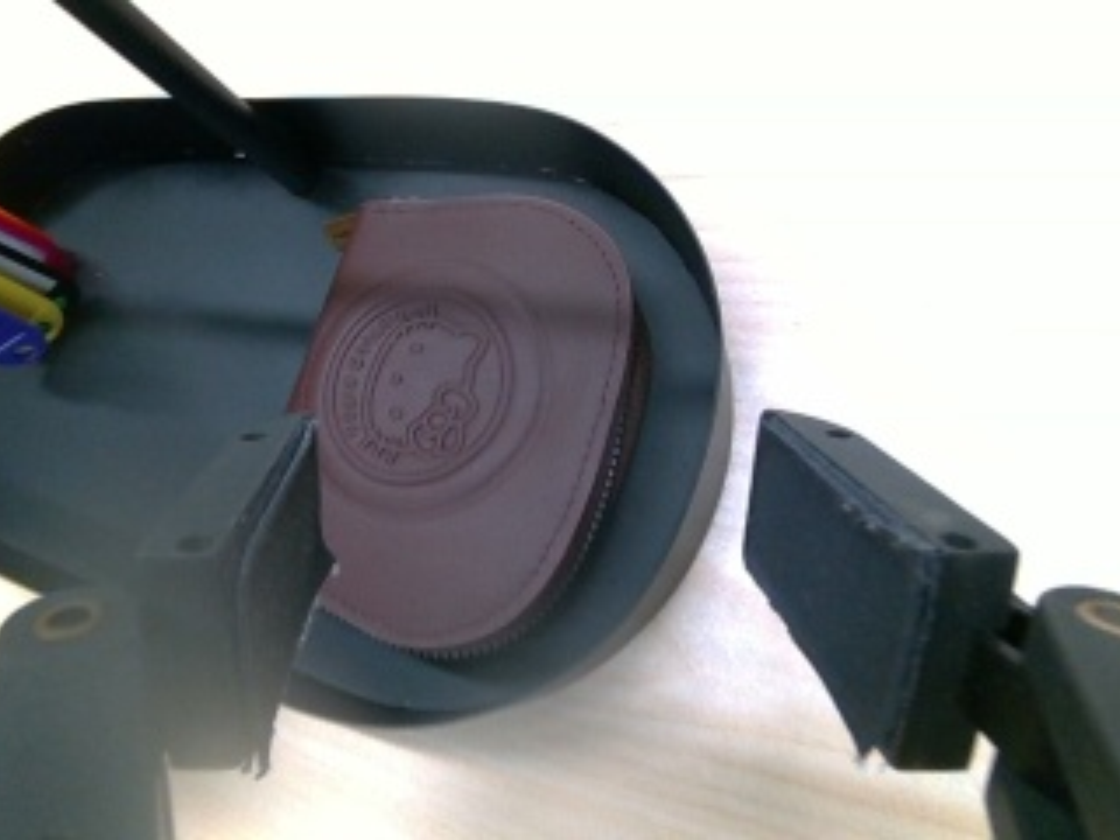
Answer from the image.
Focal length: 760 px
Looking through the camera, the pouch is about 17 cm away.
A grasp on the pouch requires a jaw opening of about 8 cm.
